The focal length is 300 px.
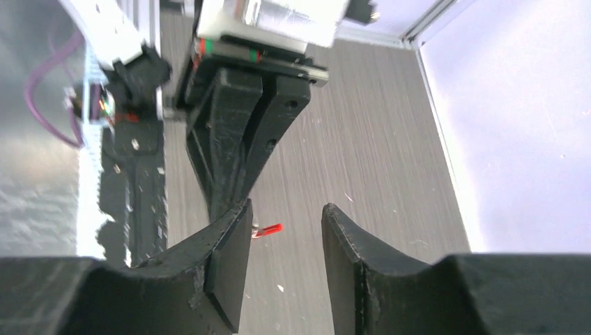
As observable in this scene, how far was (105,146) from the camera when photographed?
1.678 ft

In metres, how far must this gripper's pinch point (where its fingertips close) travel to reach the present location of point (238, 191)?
0.059

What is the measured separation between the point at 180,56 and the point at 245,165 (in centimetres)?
52.2

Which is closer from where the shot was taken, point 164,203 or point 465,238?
point 164,203

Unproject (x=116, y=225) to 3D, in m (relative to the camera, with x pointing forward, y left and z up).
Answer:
(0.487, 0.286, -0.089)

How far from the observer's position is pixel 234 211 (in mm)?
124

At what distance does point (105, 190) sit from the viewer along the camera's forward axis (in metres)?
0.496

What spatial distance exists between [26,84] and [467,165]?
0.965 meters

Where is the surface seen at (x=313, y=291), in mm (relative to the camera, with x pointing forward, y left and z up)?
(578, -43, -231)

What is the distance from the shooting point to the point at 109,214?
488 mm

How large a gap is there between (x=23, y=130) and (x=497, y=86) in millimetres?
966

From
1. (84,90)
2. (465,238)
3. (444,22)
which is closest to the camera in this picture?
(84,90)

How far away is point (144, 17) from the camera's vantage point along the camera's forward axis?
0.610 m

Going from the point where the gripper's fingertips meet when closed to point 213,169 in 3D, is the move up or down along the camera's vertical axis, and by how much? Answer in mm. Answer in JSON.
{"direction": "up", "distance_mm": 19}

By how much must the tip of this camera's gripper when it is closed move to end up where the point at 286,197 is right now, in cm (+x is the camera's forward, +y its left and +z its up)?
(46.5, 0.7, -3.5)

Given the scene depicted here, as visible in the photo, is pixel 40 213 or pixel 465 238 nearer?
pixel 40 213

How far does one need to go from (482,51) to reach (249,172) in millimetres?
812

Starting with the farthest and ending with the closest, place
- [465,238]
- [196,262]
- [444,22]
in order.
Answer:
1. [444,22]
2. [465,238]
3. [196,262]

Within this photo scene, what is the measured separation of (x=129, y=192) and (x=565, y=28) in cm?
88.6

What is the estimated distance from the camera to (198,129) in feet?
0.664

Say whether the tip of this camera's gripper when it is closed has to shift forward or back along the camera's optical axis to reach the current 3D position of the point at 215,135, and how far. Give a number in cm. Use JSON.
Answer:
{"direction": "forward", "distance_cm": 2.3}

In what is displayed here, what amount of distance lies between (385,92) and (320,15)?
0.746m

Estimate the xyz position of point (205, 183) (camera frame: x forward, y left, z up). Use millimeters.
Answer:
(219, 63, -9)

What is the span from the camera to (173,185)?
539mm

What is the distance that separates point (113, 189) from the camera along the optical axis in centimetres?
50.0

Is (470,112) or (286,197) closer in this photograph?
(286,197)

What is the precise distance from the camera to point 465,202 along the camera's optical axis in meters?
0.788
